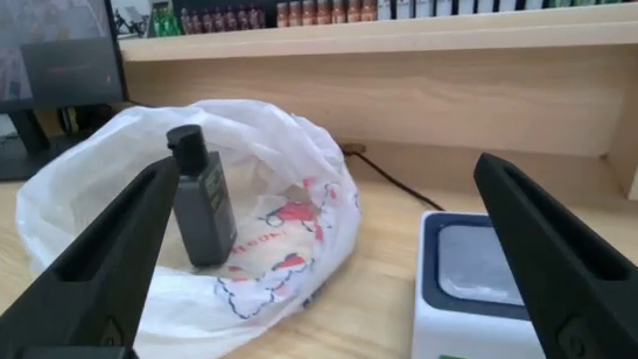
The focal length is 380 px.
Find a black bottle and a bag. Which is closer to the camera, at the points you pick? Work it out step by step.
Black bottle: at (203, 211), depth ≈ 35.4 cm
Bag: at (214, 307), depth ≈ 30.5 cm
Comparison: 30.5 < 35.4
Closer: bag
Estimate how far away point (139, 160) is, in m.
0.431
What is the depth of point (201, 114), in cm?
43.3
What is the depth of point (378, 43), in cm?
43.3
